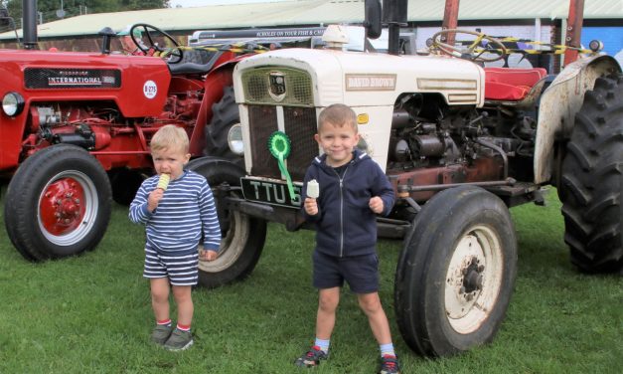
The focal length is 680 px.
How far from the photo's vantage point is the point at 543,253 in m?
5.27

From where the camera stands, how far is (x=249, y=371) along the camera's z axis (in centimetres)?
314

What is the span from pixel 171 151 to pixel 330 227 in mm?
816

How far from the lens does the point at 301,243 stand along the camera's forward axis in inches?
217

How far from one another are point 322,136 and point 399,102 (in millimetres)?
1026

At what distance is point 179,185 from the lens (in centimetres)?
322

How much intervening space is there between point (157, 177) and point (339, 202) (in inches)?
35.9

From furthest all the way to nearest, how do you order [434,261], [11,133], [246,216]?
[11,133]
[246,216]
[434,261]

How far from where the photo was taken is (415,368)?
3.11m

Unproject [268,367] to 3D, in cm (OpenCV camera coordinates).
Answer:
(-20, 83, 315)

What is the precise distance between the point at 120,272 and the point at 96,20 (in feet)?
111

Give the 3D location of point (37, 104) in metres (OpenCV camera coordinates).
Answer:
(-2.15, -0.64, 5.34)

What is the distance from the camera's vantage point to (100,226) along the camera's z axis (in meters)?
5.05

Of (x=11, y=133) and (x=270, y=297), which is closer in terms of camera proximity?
(x=270, y=297)

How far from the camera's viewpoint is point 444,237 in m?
3.03

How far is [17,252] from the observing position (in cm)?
503

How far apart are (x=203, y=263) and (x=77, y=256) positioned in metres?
1.26

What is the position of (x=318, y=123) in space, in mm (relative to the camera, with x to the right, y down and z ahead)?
(32, -290, 3137)

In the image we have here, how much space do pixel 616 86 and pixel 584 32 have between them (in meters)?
13.4

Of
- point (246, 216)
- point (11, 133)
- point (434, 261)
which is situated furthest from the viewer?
point (11, 133)

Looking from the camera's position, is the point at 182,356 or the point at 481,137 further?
the point at 481,137

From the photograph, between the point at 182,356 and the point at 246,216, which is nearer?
the point at 182,356

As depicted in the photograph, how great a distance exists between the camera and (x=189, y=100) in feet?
22.0
